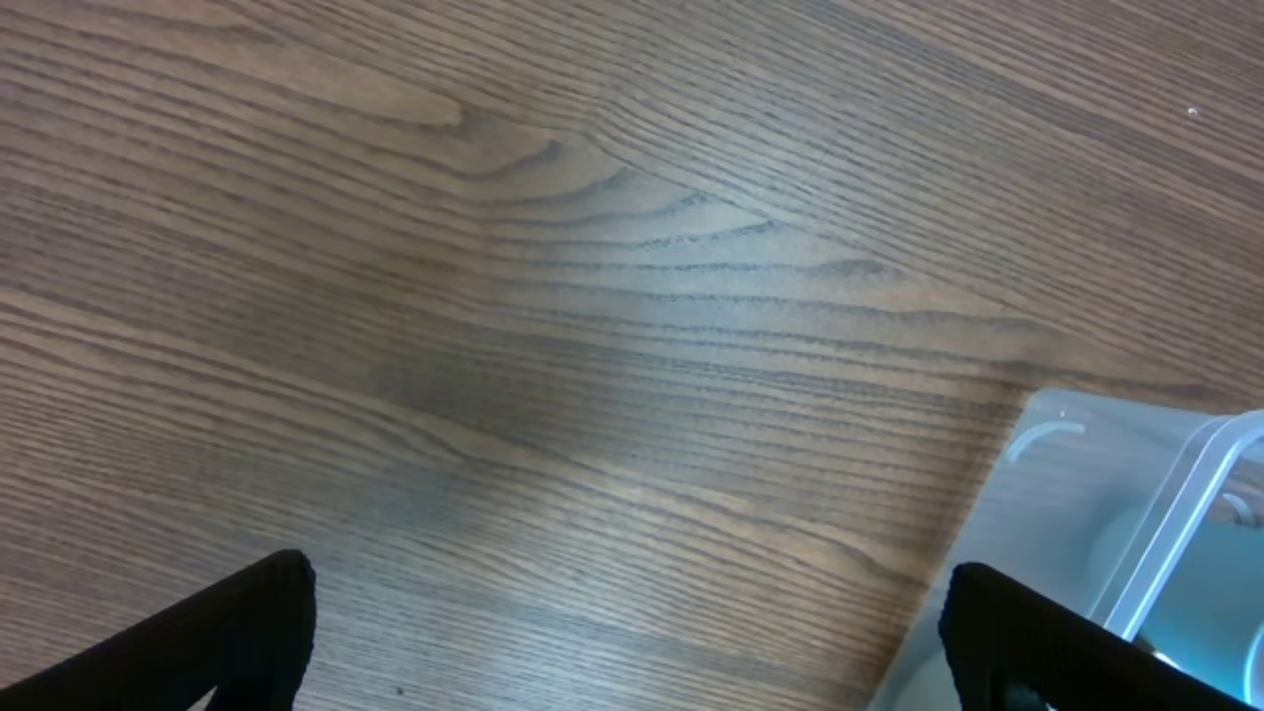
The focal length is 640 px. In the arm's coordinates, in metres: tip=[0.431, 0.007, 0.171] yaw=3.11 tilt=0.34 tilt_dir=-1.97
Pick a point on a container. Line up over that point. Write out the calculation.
Container: pixel (1116, 471)
Going straight down, the gripper lands at: (579, 379)
Gap right in the picture ≈ 0.257 m
Gap up in the picture ≈ -0.049 m
Picture right, in the arm's axes = (cos(yaw), sin(yaw)) = (cos(3.11), sin(3.11)) = (-1.000, 0.032)
Picture up, in the arm's axes = (-sin(yaw), cos(yaw)) = (-0.032, -1.000)
Move = gap right × picture right + gap up × picture up = 0.257 × (-1.000, 0.032) + (-0.049) × (-0.032, -1.000) = (-0.255, 0.057) m
New position = tip + move = (0.431, 0.007) + (-0.255, 0.057) = (0.176, 0.064) m
Length of the move = √((-0.255)² + 0.057²) = 0.261 m
Lined up already (within 0.02 m)? 0.261 ≥ 0.02, so no
